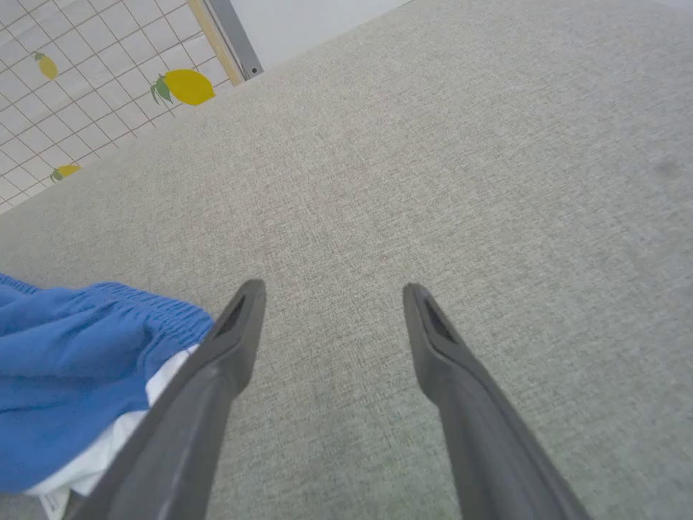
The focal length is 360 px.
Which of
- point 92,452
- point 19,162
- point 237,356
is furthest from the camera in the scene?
point 19,162

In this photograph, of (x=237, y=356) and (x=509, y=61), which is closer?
(x=237, y=356)

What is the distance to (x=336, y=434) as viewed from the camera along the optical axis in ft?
0.385

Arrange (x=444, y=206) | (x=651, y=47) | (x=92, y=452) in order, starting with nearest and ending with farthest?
(x=92, y=452)
(x=444, y=206)
(x=651, y=47)

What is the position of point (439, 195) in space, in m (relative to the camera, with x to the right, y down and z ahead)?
(0.041, -0.028, 0.160)

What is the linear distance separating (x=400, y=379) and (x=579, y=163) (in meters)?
0.116

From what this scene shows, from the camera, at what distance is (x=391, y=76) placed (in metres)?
0.228

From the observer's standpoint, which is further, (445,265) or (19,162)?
(19,162)

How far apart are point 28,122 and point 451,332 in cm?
91.1

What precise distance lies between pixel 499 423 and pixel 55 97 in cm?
89.2

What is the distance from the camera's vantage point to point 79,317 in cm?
12.0

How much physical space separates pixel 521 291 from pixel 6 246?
34.4cm

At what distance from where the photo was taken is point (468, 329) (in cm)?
12.7

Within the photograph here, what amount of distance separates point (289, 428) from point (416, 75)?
0.208 m

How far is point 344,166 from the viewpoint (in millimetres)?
186

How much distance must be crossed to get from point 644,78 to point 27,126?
3.065ft

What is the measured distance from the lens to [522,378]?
0.379ft

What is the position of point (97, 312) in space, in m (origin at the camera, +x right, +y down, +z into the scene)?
(-0.090, 0.019, 0.122)

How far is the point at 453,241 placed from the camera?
0.145 meters

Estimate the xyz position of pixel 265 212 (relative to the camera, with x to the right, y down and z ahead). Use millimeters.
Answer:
(-42, -24, 182)

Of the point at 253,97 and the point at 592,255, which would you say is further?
the point at 253,97

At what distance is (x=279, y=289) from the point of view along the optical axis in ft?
0.501

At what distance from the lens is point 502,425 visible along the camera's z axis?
66 millimetres
